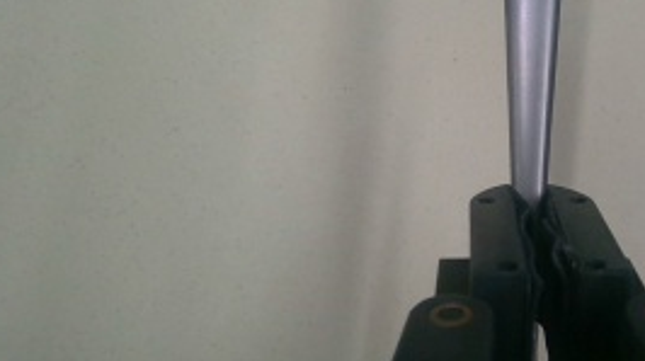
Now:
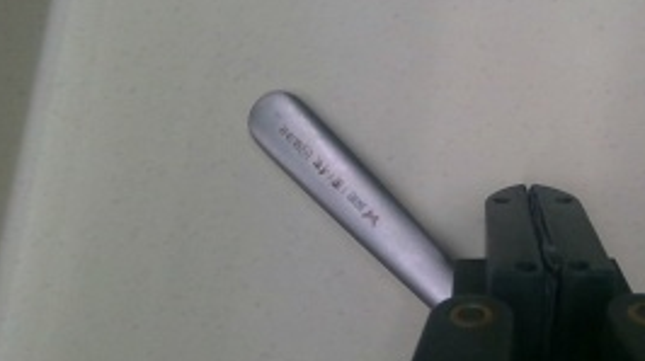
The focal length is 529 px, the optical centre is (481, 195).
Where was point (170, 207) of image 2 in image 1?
[43, 84]
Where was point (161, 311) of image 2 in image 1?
[35, 159]
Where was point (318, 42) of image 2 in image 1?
out of view
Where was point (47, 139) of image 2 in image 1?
out of view
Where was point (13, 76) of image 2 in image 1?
out of view
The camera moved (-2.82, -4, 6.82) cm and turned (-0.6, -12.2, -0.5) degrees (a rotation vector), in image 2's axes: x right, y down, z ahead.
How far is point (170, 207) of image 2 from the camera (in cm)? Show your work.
Same point in image 1: (43, 84)
Lens distortion: small
Corrected for the turn = (43, 84) rotated by (0.6, 12.2, 0.5) degrees = (207, 90)
Shift in y = 90 - 207 = -117 px
Pixels from centre = 90 - 195 = -105 px
Depth = (focal length · move down - pixels from centre · move ahead) / shift = (529 · (-4) - (-105) · 6.82) / (-117) = (-2116 - (-716.1)) / (-117) = -1399.9 / (-117) = 12.0 cm
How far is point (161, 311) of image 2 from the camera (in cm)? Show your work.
Same point in image 1: (35, 159)
Lens distortion: small
Corrected for the turn = (35, 159) rotated by (0.6, 12.2, 0.5) degrees = (201, 156)
Shift in y = 156 - 311 = -155 px
Pixels from centre = 156 - 195 = -39 px
Depth = (focal length · move down - pixels from centre · move ahead) / shift = (529 · (-4) - (-39) · 6.82) / (-155) = (-2116 - (-265.98)) / (-155) = -1850.02 / (-155) = 11.9 cm
